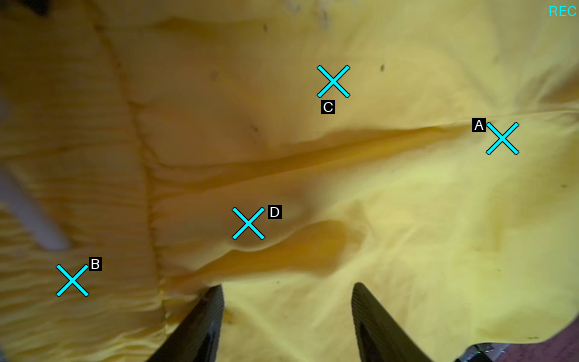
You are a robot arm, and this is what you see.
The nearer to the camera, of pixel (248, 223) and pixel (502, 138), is pixel (248, 223).
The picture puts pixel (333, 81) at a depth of 84 mm.
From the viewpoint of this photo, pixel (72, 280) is 73 mm away.
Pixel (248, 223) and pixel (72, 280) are 64 mm apart.
